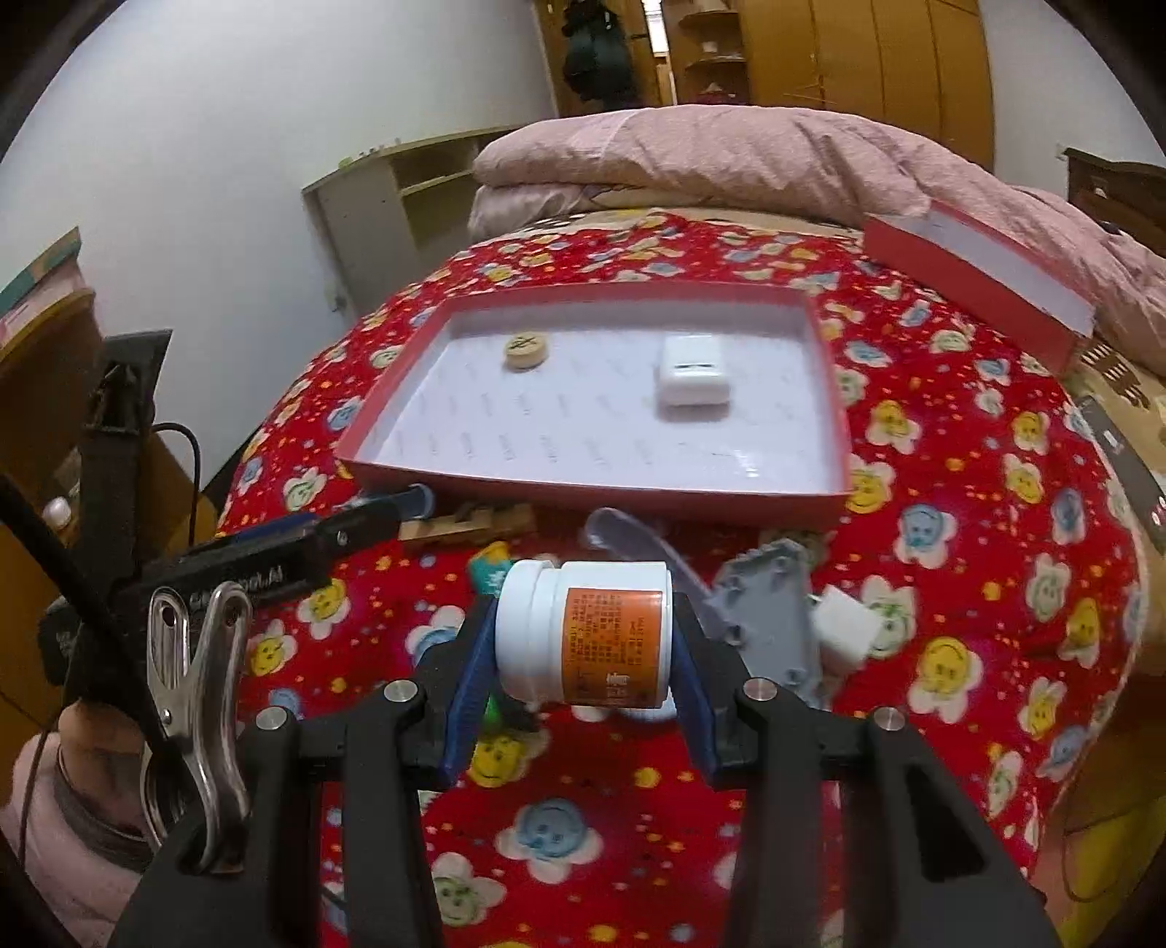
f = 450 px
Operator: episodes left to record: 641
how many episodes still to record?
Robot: 641 episodes
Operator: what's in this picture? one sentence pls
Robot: A gripper holds a small white bottle with an orange label over a bed with a red smiley-flower cover, with a shallow red-rimmed box holding two small items just beyond it.
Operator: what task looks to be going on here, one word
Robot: Sorting
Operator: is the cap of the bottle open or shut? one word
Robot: Shut
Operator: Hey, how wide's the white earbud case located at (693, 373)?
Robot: 3.7 centimeters
